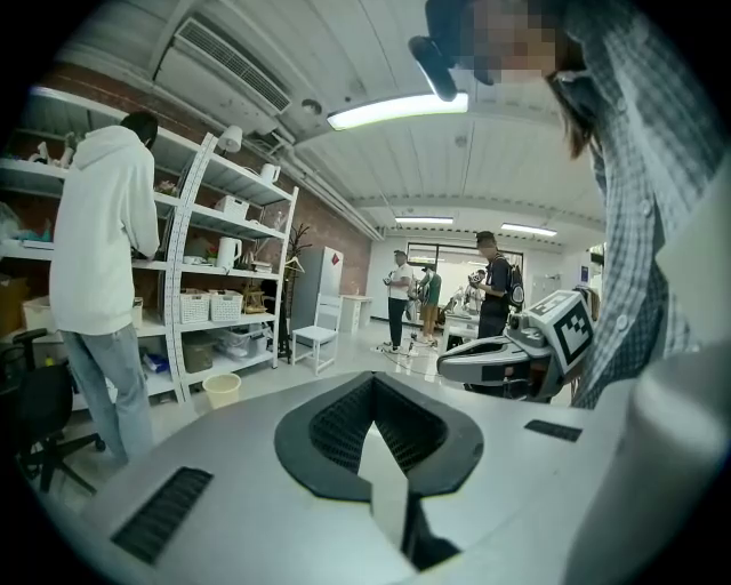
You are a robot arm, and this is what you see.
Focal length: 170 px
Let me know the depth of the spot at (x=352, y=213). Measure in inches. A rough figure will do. Approx. 138 in.
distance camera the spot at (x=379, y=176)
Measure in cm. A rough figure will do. Approx. 267 cm.
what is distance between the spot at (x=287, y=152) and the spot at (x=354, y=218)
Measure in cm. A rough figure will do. Approx. 220 cm.
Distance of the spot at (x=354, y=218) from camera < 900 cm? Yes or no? Yes.
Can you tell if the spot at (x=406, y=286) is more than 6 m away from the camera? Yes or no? No.
